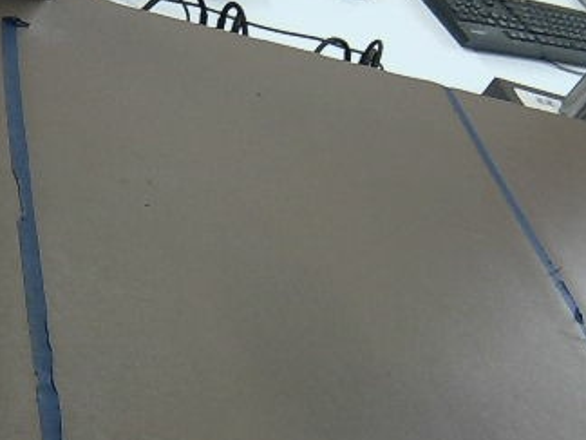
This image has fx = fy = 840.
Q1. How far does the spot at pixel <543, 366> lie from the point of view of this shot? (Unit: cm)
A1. 55.9

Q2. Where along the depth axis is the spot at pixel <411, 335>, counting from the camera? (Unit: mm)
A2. 520

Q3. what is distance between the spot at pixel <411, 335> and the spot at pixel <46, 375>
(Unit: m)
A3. 0.234

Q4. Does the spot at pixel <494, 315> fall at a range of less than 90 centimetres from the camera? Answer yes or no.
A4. yes

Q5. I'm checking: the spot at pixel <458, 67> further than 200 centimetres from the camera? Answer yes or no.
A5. no

